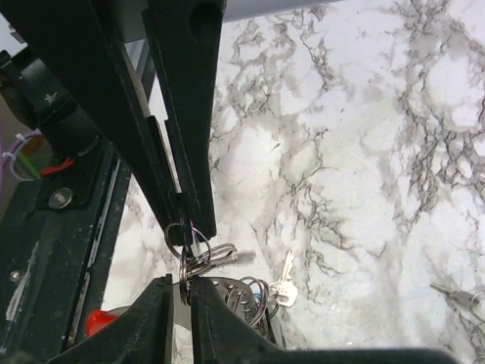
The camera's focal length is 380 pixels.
The silver key near (x=462, y=298) — how far ahead of the fingertips along the approach axis? [cm]
6.6

Say whether the arm needs to shift left or right to align with the silver key near (x=462, y=298).
right

